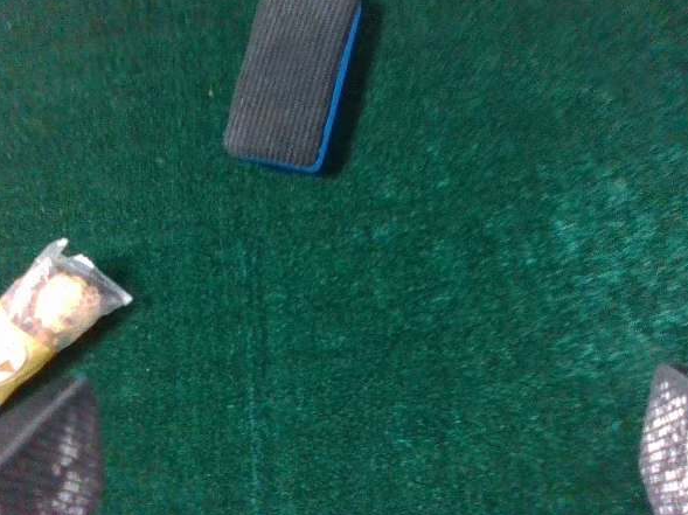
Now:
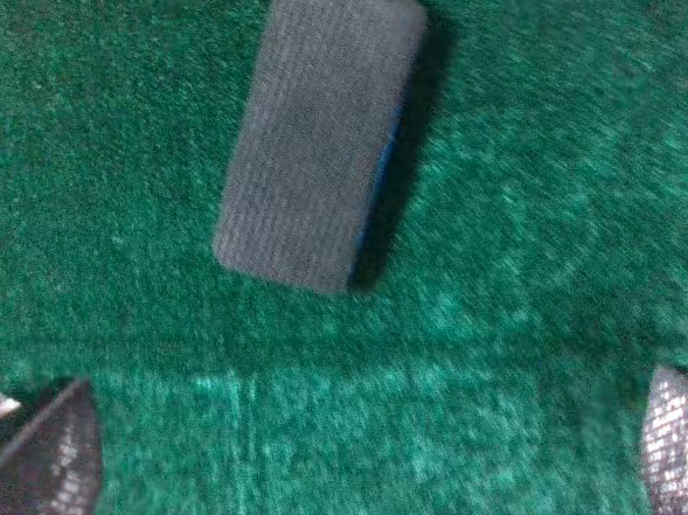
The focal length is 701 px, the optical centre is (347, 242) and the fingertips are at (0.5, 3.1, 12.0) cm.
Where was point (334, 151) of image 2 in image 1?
[304, 68]
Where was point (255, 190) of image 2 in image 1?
[252, 96]
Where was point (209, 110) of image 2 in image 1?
[222, 71]
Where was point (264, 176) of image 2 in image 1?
[258, 87]
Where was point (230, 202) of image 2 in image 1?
[236, 108]
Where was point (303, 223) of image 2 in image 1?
[284, 115]
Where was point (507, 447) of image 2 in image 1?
[442, 276]
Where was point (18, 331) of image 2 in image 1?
[85, 229]
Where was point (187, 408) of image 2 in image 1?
[207, 272]
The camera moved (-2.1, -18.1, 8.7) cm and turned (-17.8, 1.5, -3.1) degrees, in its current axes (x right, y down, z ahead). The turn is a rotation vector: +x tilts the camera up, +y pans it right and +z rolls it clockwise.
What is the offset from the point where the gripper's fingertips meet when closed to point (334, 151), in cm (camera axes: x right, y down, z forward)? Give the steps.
Same point in image 1: (304, 68)
Lens distortion: small
With the camera's turn undone = (304, 68) rotated by (17.8, -1.5, 3.1) degrees = (295, -195)
Disparity in y = -195 − 151 = -346 px
Pixels from centre = -195 − 242 = -437 px
Depth = (focal length × move down − pixels from centre × move ahead) / disparity = (701 × (-18.1) − (-437) × 8.7) / (-346) = (-12688.1 − (-3801.9)) / (-346) = -8886.2 / (-346) = 25.7 cm
Right of the camera = (x − centre x) × depth / focal length = (334 − 347) × 25.7 / 701 = -0.5 cm
Down from the camera = (y − centre y) × depth / focal length = (151 − 242) × 25.7 / 701 = -3.3 cm
From the fingertips = (right, down, depth) − fingertips = (-0.5, -3.3, 25.7) − (0.5, 3.1, 12.0) = (-1.0, -6.4, 13.7) cm
Between the fingers? no
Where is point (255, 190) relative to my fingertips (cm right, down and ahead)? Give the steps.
Same point in image 1: (252, 96)
Lens distortion: small
With the camera's turn undone = (252, 96) rotated by (17.8, -1.5, 3.1) degrees = (235, -163)
Disparity in y = -163 − 190 = -353 px
Pixels from centre = -163 − 242 = -405 px
Depth = (focal length × move down − pixels from centre × move ahead) / disparity = (701 × (-18.1) − (-405) × 8.7) / (-353) = (-12688.1 − (-3523.5)) / (-353) = -9164.6 / (-353) = 26.0 cm
Right of the camera = (x − centre x) × depth / focal length = (255 − 347) × 26.0 / 701 = -3.4 cm
Down from the camera = (y − centre y) × depth / focal length = (190 − 242) × 26.0 / 701 = -1.9 cm
From the fingertips = (right, down, depth) − fingertips = (-3.4, -1.9, 26.0) − (0.5, 3.1, 12.0) = (-3.9, -5.0, 14.0) cm
Between the fingers? no
